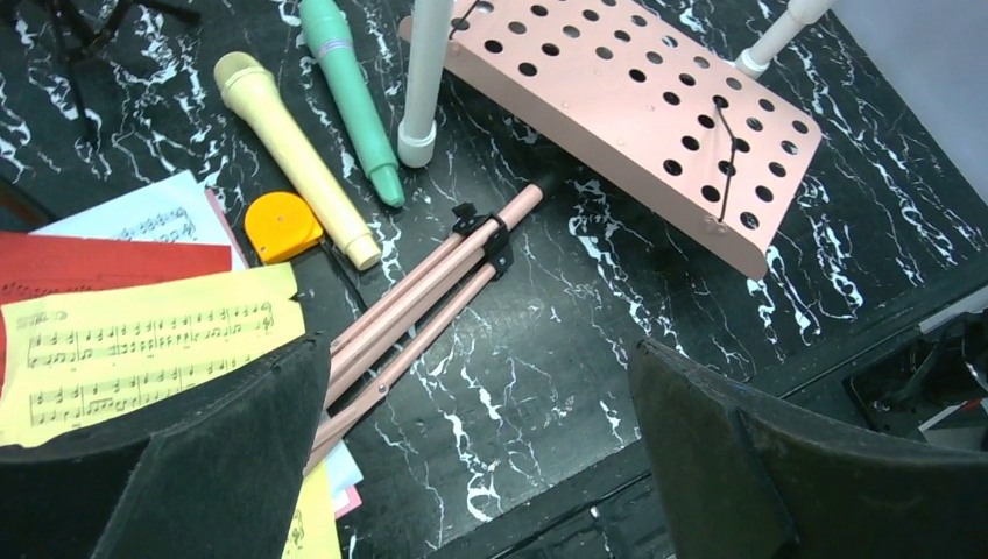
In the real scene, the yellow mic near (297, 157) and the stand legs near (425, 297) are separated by 170 mm, point to point.
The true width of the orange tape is 58 mm.
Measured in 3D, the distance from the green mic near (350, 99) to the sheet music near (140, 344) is 276 mm.
